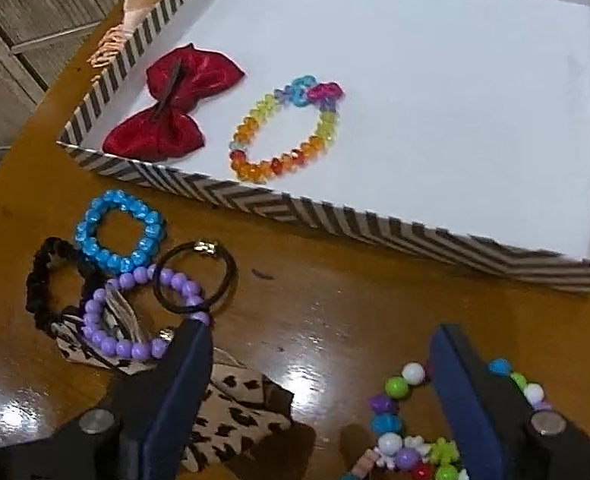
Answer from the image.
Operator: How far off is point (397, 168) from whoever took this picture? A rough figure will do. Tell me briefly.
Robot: Close to 9 inches.
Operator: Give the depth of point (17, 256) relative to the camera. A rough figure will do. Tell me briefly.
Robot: Roughly 12 inches.
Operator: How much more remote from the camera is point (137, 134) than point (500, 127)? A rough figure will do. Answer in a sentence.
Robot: That's about 2 inches.
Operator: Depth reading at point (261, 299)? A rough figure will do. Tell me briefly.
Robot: Estimated at 9 inches.
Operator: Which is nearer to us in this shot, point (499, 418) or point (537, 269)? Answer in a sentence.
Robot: Point (499, 418) is closer.
